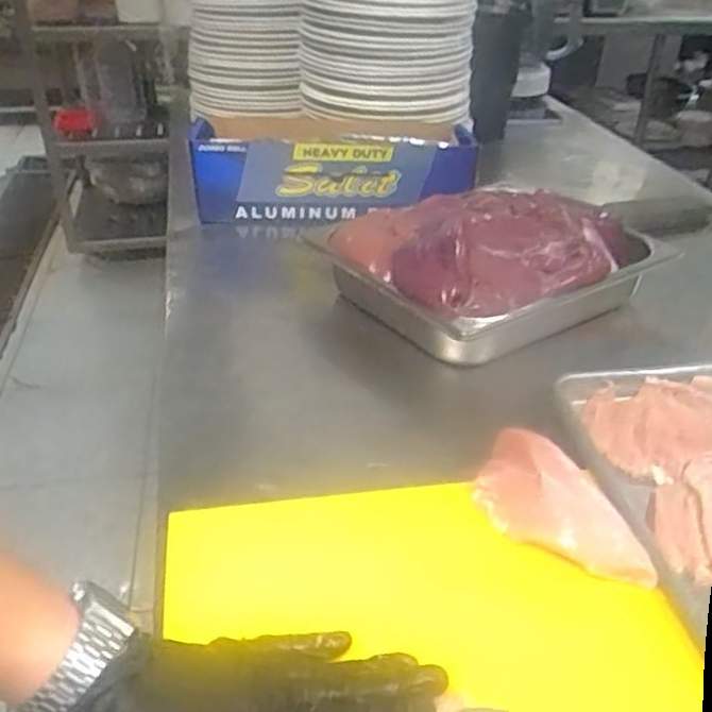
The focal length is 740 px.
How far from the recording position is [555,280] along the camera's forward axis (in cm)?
71.1

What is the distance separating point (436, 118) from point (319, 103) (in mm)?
180

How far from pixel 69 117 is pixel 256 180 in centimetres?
193.0

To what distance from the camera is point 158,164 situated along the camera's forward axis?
258.6 centimetres

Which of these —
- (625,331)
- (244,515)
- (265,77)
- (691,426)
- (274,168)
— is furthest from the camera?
(265,77)

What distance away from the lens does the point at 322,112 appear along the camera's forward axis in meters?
1.124

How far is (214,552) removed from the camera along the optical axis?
20.50 inches

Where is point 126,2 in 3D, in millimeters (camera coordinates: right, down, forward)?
(-752, -1161, 2436)

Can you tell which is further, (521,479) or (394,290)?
(394,290)

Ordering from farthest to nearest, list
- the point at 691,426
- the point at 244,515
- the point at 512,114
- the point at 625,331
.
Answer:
the point at 512,114, the point at 625,331, the point at 691,426, the point at 244,515

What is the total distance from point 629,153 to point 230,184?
86.6 cm

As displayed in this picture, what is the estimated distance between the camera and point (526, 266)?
2.385 feet

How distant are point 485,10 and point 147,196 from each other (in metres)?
1.790

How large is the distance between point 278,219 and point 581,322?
41.6 centimetres

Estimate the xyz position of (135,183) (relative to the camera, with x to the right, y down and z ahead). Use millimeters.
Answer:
(-818, -641, 2751)

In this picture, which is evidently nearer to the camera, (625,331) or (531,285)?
(531,285)

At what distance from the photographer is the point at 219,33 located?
4.084ft

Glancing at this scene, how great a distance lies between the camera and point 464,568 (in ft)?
1.642

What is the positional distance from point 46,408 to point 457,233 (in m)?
1.754

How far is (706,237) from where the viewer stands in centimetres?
103.6

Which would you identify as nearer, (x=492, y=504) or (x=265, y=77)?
(x=492, y=504)

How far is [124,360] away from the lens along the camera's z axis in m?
2.132

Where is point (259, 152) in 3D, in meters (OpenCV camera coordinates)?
(-0.121, -0.256, 0.932)
